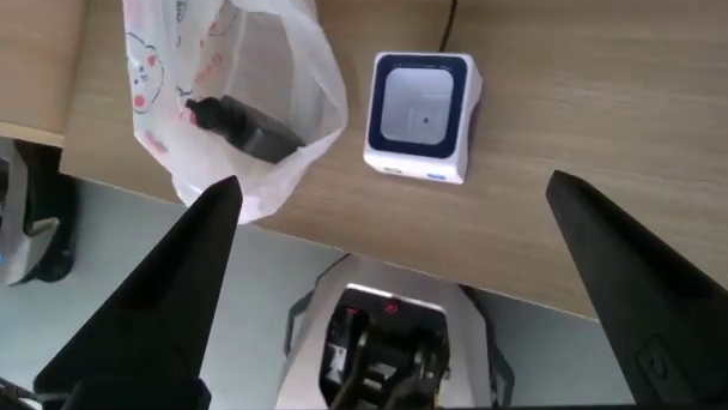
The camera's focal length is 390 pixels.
Prompt: Quick one: depth of the bottle at (246, 128) (cm)? Number only.
Response: 38.3

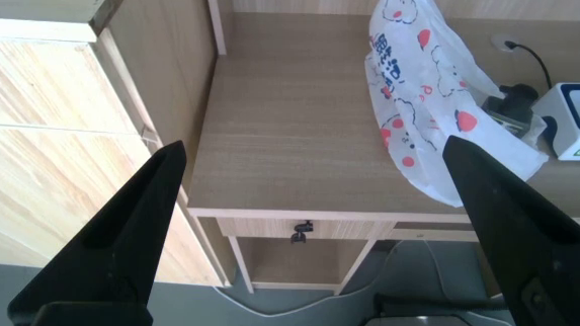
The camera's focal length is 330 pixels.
Prompt: Quick one: depth of the spot at (313, 7) (cm)? Number only.
Response: 72.5

